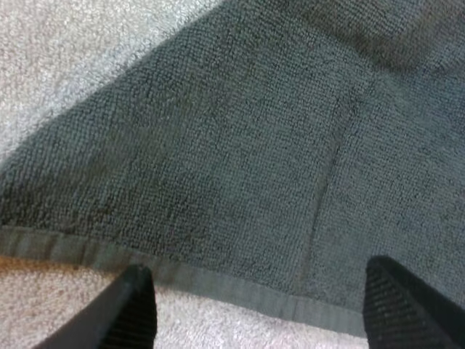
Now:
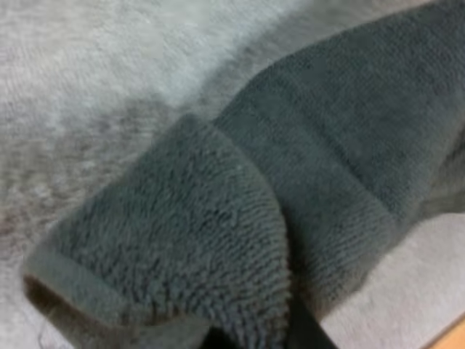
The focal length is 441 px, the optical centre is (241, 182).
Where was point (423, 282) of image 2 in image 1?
out of view
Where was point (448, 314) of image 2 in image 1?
out of view
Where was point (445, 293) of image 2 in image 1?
out of view
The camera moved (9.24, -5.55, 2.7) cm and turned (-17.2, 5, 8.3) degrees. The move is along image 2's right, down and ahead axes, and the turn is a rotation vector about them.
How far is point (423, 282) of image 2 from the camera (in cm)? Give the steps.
In image 1: out of view, so can't triangulate
Depth ≈ 30.8 cm
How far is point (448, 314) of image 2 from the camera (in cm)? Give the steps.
In image 1: out of view, so can't triangulate
Depth ≈ 32.5 cm
